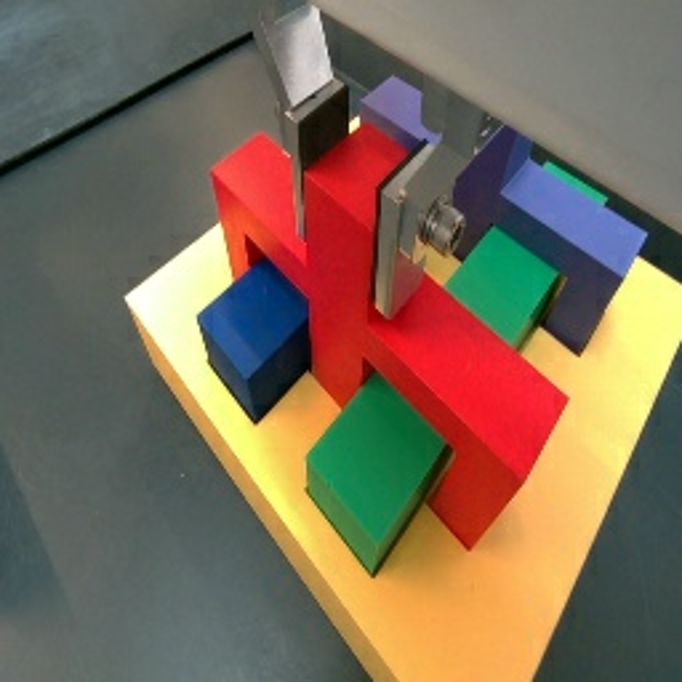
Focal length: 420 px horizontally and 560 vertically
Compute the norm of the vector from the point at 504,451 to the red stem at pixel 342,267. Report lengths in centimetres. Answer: roughly 6.6 cm
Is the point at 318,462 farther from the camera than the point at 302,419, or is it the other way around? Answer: the point at 302,419
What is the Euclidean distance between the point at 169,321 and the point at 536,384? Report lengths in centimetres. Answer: roughly 17.7 cm
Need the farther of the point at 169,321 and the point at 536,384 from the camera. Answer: the point at 169,321
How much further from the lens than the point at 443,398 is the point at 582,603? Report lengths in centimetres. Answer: roughly 7.8 cm
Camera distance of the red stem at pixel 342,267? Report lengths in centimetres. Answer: roughly 13.9 cm
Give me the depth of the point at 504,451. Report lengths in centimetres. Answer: roughly 12.4 cm
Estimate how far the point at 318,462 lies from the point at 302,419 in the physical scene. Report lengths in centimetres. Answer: roughly 4.1 cm
